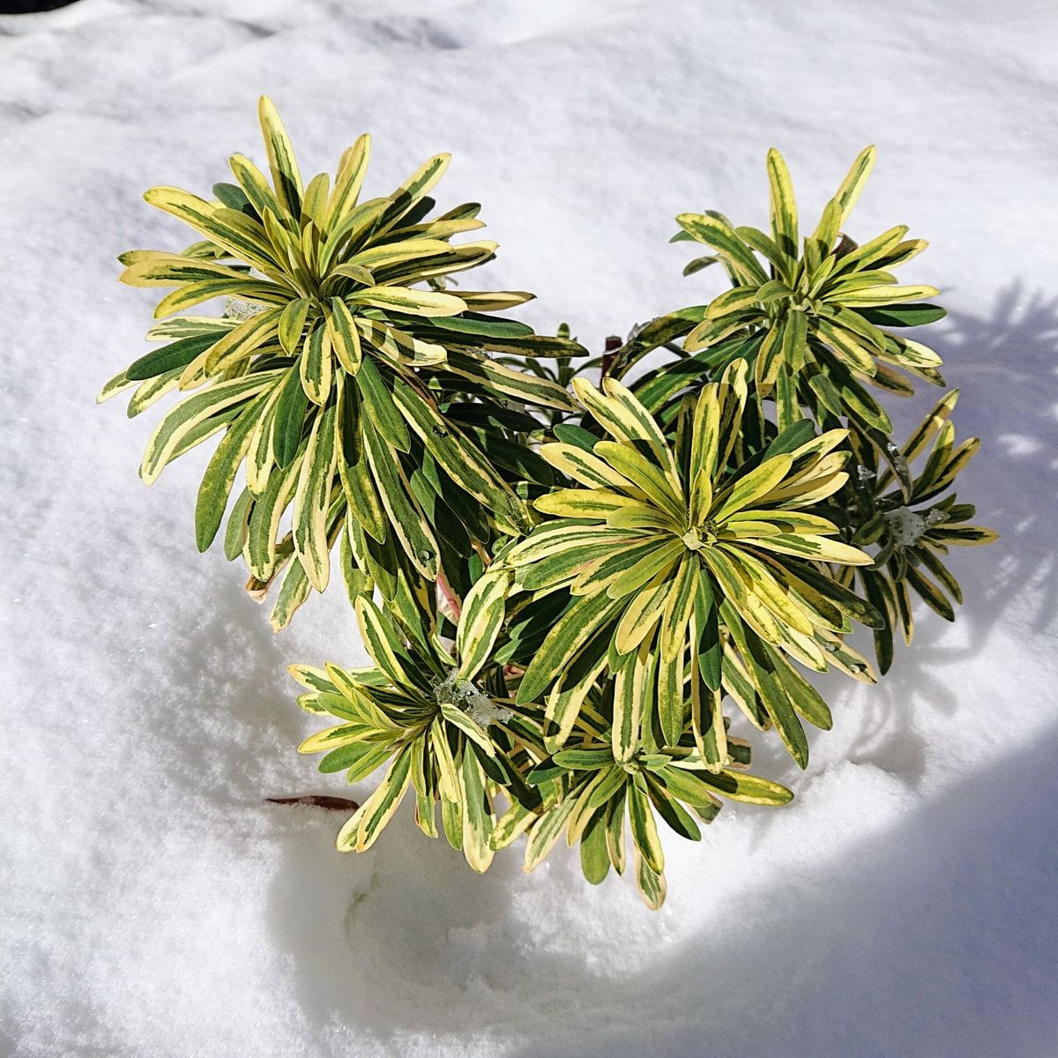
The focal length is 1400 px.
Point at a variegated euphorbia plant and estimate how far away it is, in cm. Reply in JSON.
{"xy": [551, 499], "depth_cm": 51.8}
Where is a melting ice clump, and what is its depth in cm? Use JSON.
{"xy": [910, 524], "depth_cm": 61.4}
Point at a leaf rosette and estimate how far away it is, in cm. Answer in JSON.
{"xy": [806, 306], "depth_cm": 58.6}
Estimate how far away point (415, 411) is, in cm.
53.6
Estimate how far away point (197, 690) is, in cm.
70.6
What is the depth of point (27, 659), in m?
0.692
